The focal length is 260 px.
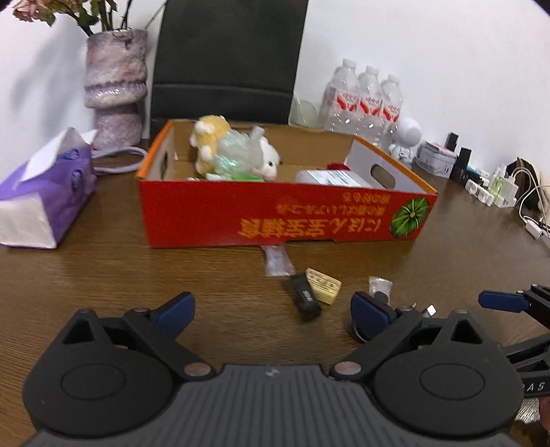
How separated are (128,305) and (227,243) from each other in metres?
0.109

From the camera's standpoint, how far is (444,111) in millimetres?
594

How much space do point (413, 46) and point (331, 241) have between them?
0.614 m

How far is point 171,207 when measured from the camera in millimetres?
203

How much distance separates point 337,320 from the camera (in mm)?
193

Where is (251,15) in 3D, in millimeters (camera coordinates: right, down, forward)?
(-37, -374, 329)

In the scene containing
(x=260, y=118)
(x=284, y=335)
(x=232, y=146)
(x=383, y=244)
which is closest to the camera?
(x=284, y=335)

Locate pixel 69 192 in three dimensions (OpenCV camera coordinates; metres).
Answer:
(-0.221, -0.043, 0.212)

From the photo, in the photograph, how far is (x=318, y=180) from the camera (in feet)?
0.966

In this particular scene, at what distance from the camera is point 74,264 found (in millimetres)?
190

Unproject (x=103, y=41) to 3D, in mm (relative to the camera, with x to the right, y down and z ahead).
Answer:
(-293, -328, 276)

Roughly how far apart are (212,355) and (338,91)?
54.3cm

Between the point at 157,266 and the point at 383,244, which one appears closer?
the point at 157,266

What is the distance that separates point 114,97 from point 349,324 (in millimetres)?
489

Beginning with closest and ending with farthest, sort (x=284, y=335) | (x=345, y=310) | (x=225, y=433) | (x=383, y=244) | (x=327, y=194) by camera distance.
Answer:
(x=225, y=433)
(x=284, y=335)
(x=345, y=310)
(x=327, y=194)
(x=383, y=244)

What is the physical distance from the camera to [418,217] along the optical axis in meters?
0.284

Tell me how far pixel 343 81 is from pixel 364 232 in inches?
15.60

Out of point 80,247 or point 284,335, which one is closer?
point 284,335

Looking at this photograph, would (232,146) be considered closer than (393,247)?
Yes

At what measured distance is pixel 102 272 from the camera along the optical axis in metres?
0.191

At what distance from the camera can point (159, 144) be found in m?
0.262

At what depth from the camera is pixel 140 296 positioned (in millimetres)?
182

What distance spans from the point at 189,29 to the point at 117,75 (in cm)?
14.9
